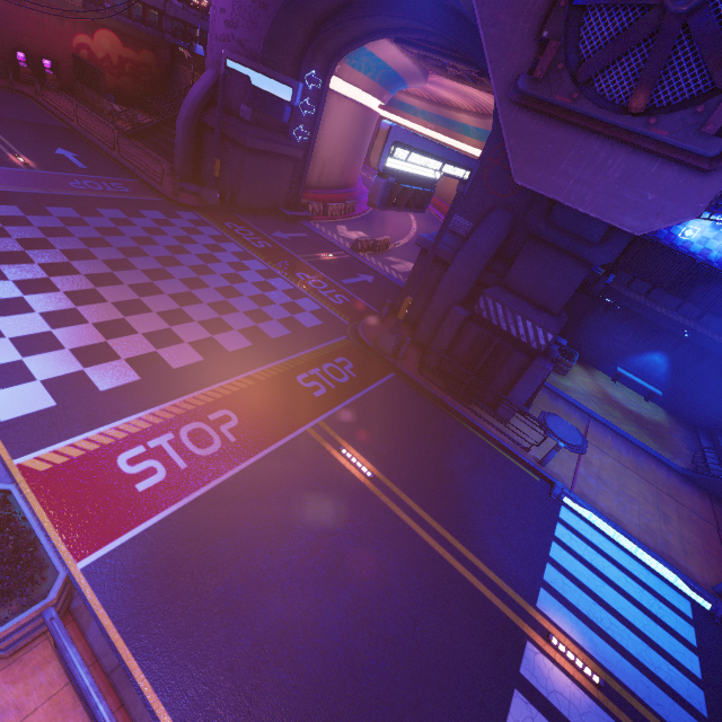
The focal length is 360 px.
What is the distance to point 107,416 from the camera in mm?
8320

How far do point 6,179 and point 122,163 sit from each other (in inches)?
286

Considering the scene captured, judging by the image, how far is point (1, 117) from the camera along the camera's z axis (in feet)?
68.6

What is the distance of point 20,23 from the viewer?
26.7 m

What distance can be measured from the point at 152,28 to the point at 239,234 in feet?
97.4

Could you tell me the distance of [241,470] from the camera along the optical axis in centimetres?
842

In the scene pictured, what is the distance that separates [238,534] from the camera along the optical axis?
23.9 ft

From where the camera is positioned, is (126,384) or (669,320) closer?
(126,384)

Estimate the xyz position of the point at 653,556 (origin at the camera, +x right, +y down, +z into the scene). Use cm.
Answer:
(862, 576, 1063)

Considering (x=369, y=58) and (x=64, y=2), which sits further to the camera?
(x=64, y=2)

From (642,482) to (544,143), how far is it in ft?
41.3

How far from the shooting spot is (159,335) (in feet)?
36.3

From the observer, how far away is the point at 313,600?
22.3ft

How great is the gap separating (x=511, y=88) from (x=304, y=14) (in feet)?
53.1

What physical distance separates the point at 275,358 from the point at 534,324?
8.95m

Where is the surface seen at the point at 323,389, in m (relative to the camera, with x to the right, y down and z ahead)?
(-1.23, 0.93, 11.73)

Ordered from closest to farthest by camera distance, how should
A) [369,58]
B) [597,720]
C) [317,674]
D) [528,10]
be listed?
[317,674] → [597,720] → [528,10] → [369,58]

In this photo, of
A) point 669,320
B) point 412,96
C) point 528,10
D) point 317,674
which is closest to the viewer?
point 317,674

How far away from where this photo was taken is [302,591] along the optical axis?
22.5 feet

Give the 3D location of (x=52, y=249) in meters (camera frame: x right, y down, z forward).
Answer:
(-10.78, -3.88, 12.62)

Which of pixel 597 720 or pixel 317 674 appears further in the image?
pixel 597 720

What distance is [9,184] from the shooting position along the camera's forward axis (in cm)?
1518

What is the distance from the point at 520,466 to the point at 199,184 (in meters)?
24.3
